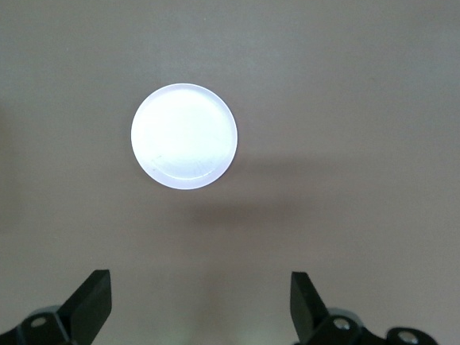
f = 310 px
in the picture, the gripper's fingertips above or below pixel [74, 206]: below
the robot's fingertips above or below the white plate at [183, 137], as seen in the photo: below
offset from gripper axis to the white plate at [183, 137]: left 56 mm; up 68 mm
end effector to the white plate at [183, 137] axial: 397 mm
